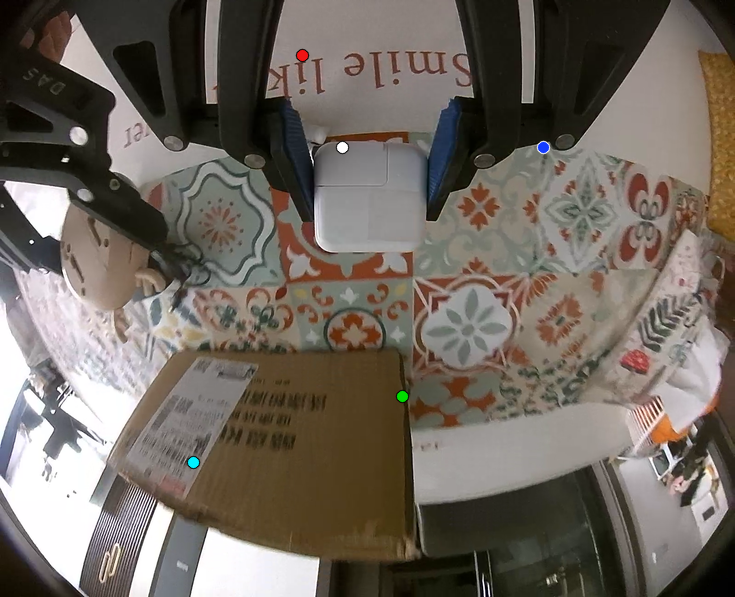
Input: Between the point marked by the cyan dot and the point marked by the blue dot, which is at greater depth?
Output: The point marked by the blue dot.
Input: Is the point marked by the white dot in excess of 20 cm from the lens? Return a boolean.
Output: False
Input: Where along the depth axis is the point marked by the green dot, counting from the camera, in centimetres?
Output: 18.0 cm.
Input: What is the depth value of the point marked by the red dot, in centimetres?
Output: 13.2 cm.
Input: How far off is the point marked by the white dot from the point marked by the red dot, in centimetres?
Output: 10.6 cm.
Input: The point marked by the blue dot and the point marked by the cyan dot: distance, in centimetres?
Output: 31.6 cm.
